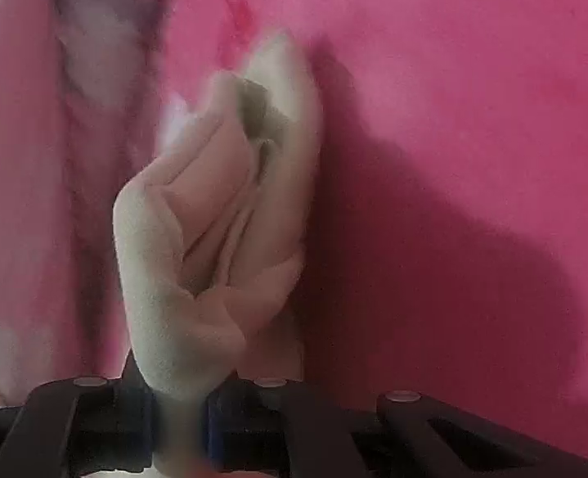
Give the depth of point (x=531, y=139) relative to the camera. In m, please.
0.163 metres
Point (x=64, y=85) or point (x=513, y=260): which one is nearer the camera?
point (x=513, y=260)
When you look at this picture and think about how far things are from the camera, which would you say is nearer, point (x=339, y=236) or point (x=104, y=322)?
point (x=339, y=236)
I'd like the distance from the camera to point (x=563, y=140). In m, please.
0.151 metres
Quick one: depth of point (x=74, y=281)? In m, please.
0.705 metres
